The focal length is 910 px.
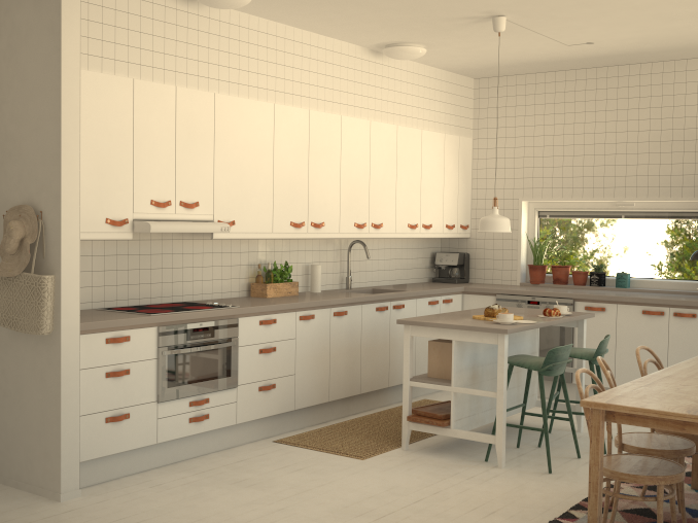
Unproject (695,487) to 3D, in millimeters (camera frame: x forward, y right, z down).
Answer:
(5193, 1958, 1278)

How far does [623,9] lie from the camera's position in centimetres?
598

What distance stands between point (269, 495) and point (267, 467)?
1.87ft

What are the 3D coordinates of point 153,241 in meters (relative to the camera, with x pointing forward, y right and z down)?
(6.02, -1.29, -0.13)

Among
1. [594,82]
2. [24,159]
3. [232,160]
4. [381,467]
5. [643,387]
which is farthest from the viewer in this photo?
[594,82]

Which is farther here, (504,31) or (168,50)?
(504,31)

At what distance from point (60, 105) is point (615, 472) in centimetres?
323

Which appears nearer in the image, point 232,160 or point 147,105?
point 147,105

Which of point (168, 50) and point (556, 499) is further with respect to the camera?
point (168, 50)

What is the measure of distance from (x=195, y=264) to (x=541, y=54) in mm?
3373

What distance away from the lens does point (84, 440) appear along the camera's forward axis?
4.93 meters

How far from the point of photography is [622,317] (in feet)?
24.5

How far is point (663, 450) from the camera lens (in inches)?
174

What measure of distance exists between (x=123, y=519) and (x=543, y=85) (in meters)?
5.67

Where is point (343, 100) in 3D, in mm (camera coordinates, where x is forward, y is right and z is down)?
(7128, -45, -1256)

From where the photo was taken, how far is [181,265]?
6.24m

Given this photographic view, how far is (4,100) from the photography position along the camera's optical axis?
4.96 metres

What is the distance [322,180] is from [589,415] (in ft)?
11.1

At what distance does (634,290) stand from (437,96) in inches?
96.3

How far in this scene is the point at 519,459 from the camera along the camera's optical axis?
5.83 metres

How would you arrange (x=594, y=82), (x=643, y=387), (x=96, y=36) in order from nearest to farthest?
1. (x=643, y=387)
2. (x=96, y=36)
3. (x=594, y=82)

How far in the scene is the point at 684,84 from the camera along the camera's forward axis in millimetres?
7688

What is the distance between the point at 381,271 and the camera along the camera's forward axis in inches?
324
